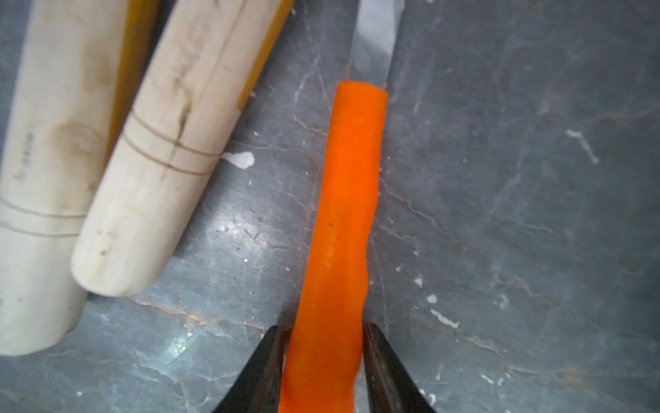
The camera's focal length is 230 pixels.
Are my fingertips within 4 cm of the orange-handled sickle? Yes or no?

yes

